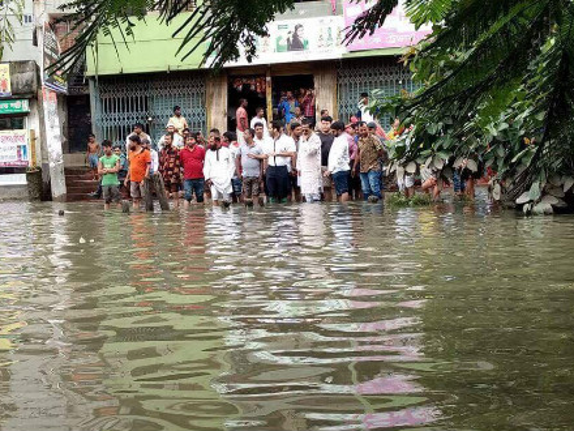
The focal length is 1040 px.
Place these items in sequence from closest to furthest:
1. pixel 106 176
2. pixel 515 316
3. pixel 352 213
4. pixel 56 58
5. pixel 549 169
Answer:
pixel 56 58 < pixel 549 169 < pixel 515 316 < pixel 352 213 < pixel 106 176

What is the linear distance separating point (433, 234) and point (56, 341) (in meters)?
6.30

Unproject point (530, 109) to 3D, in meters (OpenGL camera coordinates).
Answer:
(0.78, 0.34, -3.37)

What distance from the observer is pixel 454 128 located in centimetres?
360

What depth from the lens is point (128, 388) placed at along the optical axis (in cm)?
377

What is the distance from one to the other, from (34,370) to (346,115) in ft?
71.1

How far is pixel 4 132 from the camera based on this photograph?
92.6 feet

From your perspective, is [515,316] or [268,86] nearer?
[515,316]

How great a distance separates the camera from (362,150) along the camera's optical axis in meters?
18.3

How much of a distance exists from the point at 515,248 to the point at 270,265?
2.27 metres

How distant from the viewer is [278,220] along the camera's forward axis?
13938mm

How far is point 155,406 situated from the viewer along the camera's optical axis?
11.5 feet

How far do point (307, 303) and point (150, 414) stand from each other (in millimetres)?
2525

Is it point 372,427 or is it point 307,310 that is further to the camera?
point 307,310

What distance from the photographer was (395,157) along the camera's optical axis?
4411 mm

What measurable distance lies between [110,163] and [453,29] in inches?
711

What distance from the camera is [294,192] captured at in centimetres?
2064

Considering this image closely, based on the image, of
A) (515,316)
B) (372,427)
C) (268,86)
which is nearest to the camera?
(372,427)

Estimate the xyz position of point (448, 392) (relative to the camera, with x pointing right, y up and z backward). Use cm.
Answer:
(56, -61, -361)

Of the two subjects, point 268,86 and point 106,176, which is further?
point 268,86

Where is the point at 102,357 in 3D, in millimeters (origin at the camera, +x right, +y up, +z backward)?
(-787, -604, -4388)

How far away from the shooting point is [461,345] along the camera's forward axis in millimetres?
4494

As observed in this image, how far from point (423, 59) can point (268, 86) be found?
73.5 ft
